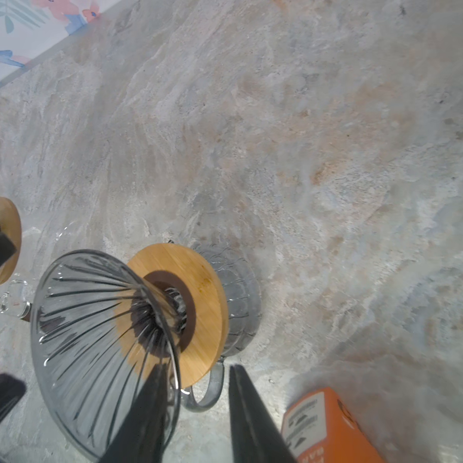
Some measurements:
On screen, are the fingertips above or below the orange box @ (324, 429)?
above
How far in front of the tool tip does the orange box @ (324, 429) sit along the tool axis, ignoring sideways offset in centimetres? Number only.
3.3
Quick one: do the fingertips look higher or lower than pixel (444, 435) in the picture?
higher
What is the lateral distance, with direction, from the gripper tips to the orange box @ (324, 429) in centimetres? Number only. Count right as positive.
+8.4
